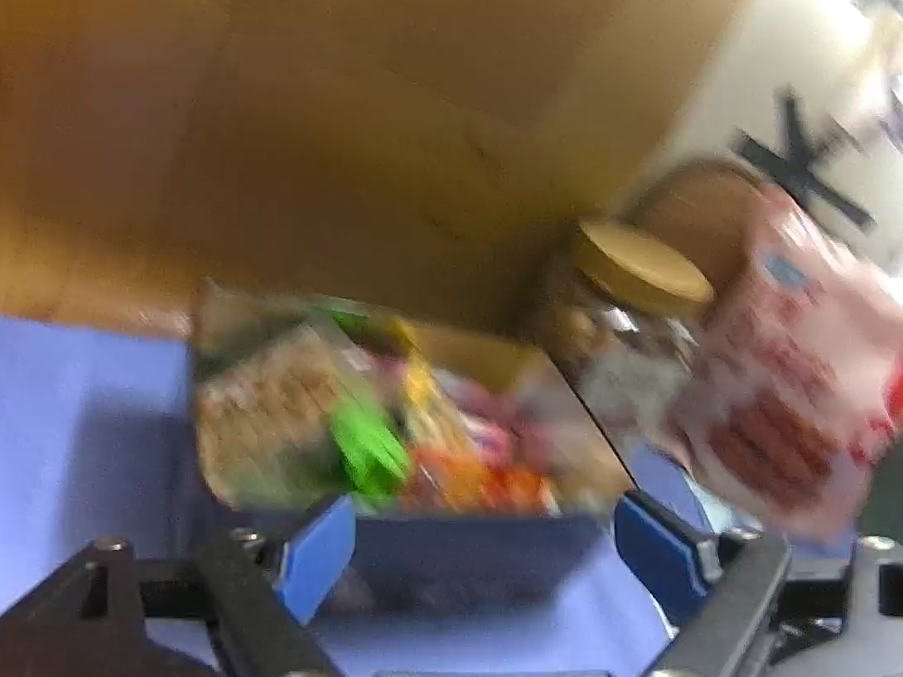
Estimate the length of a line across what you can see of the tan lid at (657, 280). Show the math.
True span ~ 9.0 cm
Edges: (576, 240), (705, 304)
Span in pixels = sqrt((705 - 576)**2 + (304 - 240)**2) = 144 px
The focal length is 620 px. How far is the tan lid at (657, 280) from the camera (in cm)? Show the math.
Depth = focal length * true span / span in pixels = 620 * 9.0 / 144 = 38.8 cm
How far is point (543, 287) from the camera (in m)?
0.41
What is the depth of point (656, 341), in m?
0.37
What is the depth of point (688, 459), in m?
0.50
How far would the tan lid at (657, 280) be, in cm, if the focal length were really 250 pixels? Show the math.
Depth = focal length * true span / span in pixels = 250 * 9.0 / 144 = 15.6 cm
